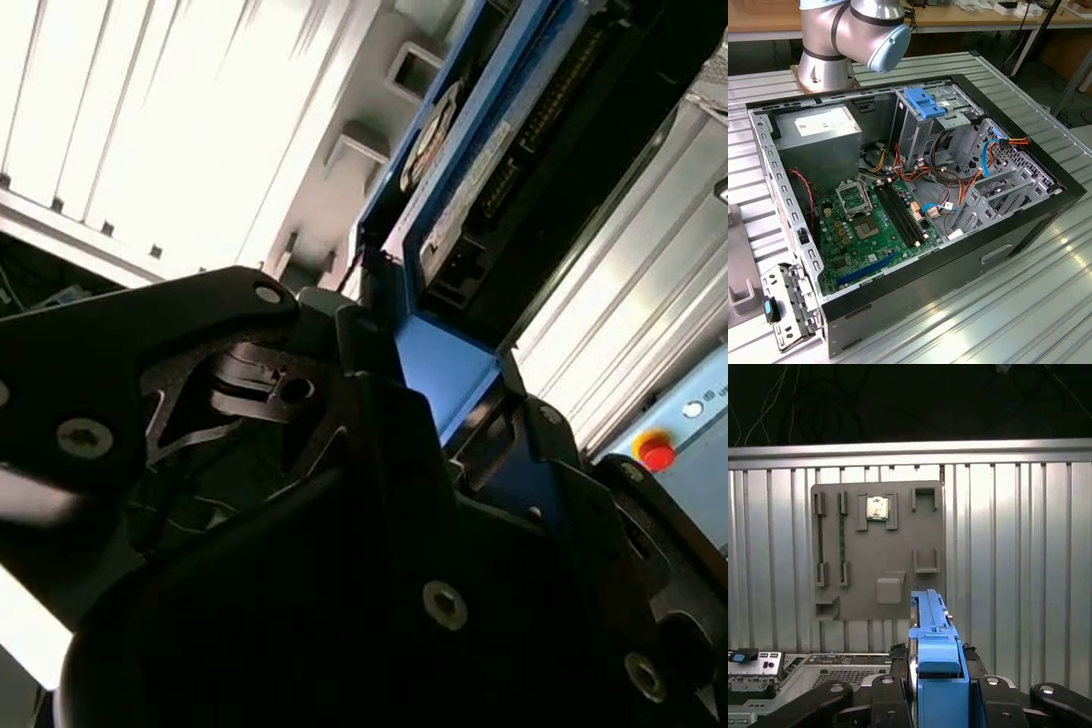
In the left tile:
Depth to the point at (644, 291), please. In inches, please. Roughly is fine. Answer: 20 in
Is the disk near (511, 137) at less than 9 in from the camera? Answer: yes
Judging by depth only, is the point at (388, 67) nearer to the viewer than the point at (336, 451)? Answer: no
